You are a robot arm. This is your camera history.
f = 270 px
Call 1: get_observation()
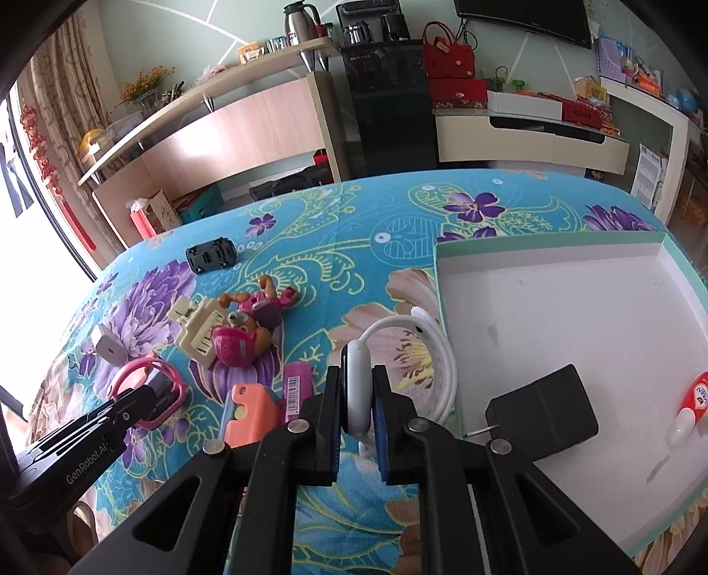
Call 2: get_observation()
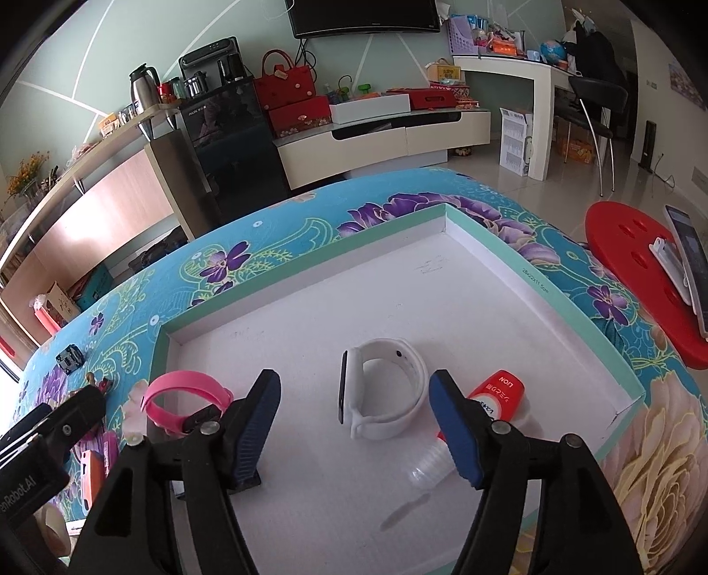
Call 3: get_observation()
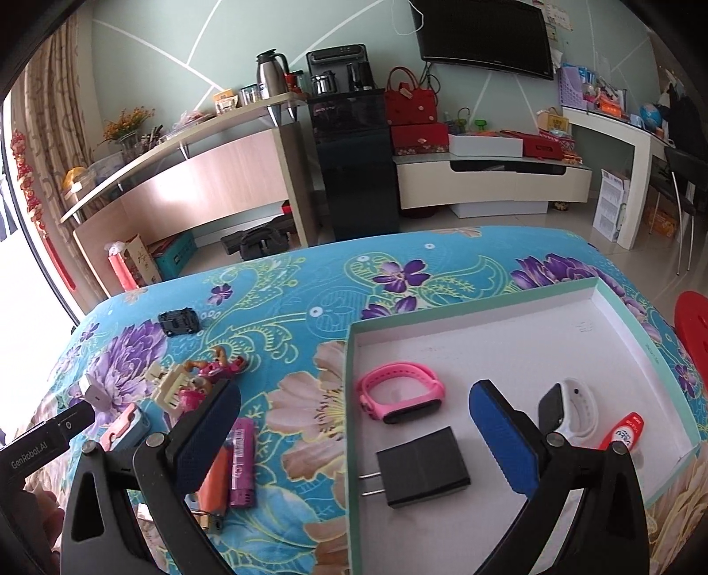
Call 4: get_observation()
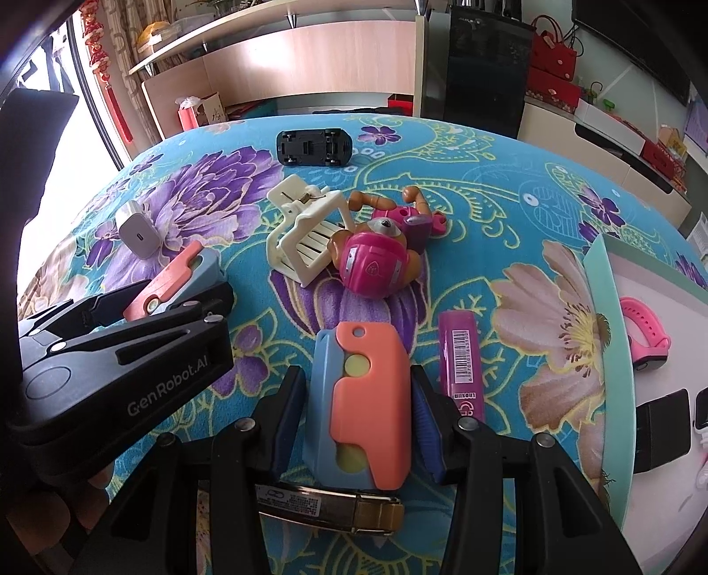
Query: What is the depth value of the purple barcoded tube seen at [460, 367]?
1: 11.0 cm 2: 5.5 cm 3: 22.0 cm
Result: 1: 11.0 cm
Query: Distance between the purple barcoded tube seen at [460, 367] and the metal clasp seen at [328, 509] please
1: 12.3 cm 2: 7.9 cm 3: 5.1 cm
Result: 2: 7.9 cm
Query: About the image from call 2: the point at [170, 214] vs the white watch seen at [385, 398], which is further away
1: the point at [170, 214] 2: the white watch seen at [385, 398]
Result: 1: the point at [170, 214]
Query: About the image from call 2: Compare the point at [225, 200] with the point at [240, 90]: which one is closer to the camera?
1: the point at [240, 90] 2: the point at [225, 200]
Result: 1: the point at [240, 90]
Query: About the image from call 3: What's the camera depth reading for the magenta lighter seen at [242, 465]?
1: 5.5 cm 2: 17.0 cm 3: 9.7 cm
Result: 2: 17.0 cm
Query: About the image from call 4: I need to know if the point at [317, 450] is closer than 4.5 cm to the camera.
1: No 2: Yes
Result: 1: No
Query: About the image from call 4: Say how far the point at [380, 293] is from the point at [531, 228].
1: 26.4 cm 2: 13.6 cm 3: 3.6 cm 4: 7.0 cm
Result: 2: 13.6 cm
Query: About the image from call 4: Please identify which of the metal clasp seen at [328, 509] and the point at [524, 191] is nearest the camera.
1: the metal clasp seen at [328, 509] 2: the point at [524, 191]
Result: 1: the metal clasp seen at [328, 509]
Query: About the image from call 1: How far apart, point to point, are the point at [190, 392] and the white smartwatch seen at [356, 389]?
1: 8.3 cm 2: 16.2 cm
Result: 2: 16.2 cm
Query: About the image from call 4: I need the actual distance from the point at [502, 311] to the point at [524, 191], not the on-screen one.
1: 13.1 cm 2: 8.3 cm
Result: 1: 13.1 cm
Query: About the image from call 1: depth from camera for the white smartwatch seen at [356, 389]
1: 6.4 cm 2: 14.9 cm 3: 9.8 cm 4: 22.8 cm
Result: 3: 9.8 cm
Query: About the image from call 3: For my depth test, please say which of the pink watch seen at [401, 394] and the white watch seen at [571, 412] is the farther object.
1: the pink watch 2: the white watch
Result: 1: the pink watch
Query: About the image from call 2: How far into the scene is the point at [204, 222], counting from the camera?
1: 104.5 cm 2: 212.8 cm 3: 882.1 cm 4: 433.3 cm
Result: 1: 104.5 cm
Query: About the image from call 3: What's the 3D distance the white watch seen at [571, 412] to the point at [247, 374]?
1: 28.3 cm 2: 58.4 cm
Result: 1: 28.3 cm
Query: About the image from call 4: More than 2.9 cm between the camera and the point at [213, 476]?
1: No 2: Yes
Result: 2: Yes
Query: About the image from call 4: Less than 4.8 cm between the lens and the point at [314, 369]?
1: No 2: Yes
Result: 1: No
